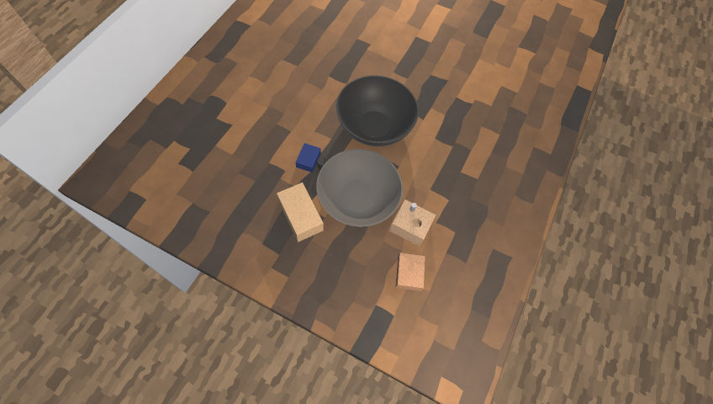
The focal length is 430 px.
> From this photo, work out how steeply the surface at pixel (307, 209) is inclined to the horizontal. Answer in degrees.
0
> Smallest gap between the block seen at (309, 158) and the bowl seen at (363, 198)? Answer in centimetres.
4
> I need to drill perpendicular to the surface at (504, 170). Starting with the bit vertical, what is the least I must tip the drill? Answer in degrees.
0
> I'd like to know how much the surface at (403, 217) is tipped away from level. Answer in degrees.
0
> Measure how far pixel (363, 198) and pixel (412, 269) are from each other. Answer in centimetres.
19
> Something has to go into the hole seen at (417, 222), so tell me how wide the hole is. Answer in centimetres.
2
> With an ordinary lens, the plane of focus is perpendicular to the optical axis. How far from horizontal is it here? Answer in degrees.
25
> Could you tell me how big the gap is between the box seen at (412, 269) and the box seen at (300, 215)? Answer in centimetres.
17
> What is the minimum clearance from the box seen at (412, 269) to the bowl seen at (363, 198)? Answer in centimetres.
7
